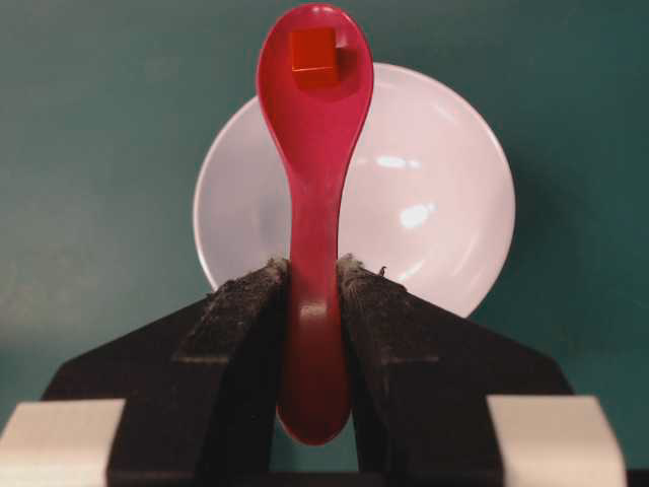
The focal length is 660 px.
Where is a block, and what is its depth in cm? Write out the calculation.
Position in the image: (314, 65)
Endpoints: (291, 60), (336, 56)
Apparent size = √((336 − 291)² + (60 − 56)²) = 45 px
True size ≈ 1.1 cm
Depth = focal length × true size ÷ apparent size = 660 × 1.1 ÷ 45 = 16.1 cm
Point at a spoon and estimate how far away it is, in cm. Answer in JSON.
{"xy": [314, 116], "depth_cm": 16.9}
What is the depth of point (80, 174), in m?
0.416
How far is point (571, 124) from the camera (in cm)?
39.0
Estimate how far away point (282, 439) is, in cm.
35.5
